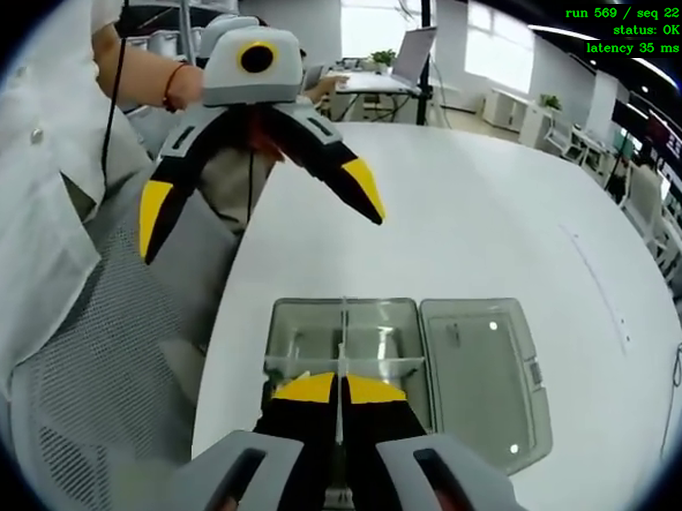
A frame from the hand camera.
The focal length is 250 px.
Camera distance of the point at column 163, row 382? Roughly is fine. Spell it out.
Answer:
sixteen centimetres
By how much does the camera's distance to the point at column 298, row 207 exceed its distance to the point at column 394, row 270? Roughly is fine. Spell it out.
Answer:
nine centimetres
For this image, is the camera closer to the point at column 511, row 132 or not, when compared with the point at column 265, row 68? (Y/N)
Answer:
N
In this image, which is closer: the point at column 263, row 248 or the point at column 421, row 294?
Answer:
the point at column 421, row 294
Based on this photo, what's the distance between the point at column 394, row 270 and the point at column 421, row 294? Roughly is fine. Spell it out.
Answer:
four centimetres
